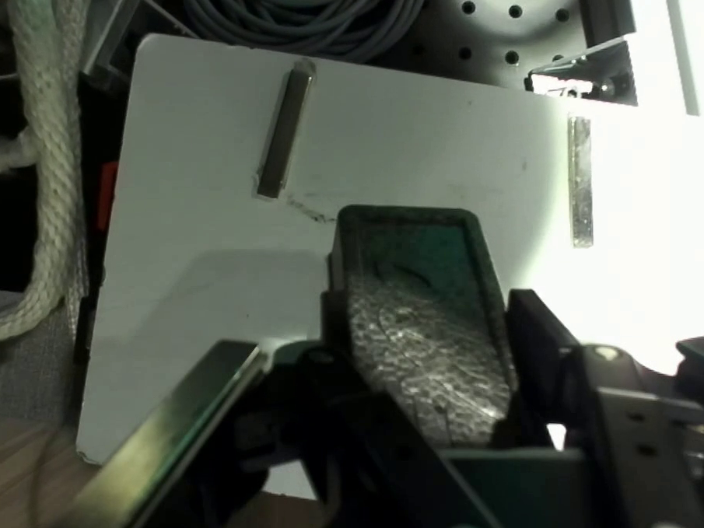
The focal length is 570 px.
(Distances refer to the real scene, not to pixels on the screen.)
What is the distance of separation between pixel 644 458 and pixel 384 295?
89 millimetres

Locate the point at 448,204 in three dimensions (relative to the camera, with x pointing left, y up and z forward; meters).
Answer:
(-0.045, 0.028, 0.266)

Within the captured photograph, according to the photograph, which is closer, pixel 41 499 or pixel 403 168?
pixel 403 168

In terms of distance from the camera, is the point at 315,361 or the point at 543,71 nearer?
the point at 315,361

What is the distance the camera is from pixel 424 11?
12.14 inches

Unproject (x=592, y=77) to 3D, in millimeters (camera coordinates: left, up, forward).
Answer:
(-121, 94, 294)

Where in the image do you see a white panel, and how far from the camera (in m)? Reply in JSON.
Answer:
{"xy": [202, 183], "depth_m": 0.265}

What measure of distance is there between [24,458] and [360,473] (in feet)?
3.574

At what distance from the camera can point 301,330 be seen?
0.867ft

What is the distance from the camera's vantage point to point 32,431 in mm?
1124

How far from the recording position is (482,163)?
266 mm

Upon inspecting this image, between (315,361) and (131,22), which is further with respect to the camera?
(131,22)

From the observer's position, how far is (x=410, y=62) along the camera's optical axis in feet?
1.018

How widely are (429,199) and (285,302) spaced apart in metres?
0.083

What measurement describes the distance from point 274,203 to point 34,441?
41.21 inches

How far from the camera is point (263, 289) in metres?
0.265

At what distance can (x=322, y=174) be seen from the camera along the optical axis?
266 mm

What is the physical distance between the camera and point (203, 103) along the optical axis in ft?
0.871
